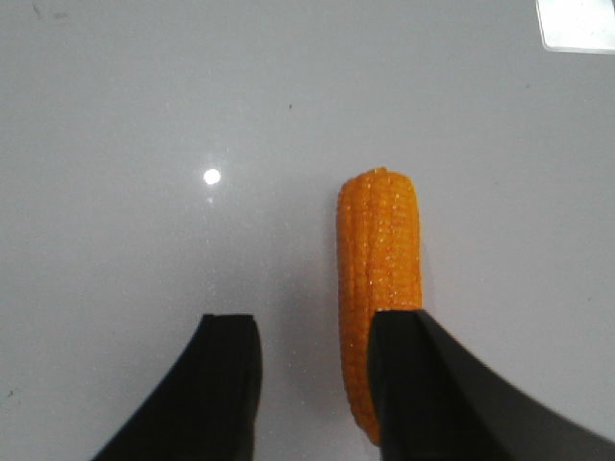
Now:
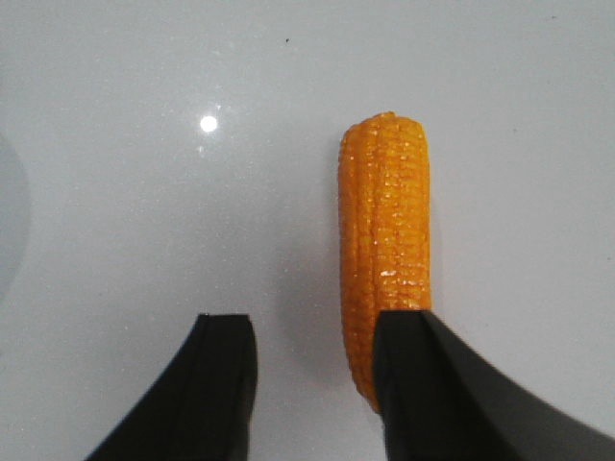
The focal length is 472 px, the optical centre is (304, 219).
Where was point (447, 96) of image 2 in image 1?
[433, 154]
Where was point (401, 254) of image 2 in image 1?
[394, 293]
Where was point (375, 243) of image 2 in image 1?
[370, 283]
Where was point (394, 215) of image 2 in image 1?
[387, 258]
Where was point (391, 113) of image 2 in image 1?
[383, 169]
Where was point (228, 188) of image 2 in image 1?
[235, 235]
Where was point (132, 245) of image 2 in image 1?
[145, 287]
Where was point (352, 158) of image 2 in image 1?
[348, 208]
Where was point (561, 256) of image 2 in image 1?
[541, 299]
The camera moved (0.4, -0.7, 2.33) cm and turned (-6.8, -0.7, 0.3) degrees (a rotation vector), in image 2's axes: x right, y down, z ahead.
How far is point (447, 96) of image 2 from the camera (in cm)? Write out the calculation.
Match in image 1: (433, 154)
Lens distortion: small
With the camera's turn undone = (433, 154) rotated by (6.8, 0.7, -0.3) degrees = (442, 95)
Parallax in x = 442 − 447 = -5 px, too small to triangulate
Depth ≈ 27.6 cm
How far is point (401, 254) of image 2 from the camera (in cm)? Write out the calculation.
Match in image 1: (394, 293)
Lens distortion: small
With the camera's turn undone = (394, 293) rotated by (6.8, 0.7, -0.3) degrees = (399, 236)
Parallax in y = 236 − 254 = -18 px
Pixels from centre = 236 − 219 = 17 px
Depth = (focal length × move down − pixels from centre × move ahead) / parallax = (472 × (-0.7) − 17 × 2.33) / (-18) = (-330.4 − 39.61) / (-18) = -370.01 / (-18) = 20.6 cm
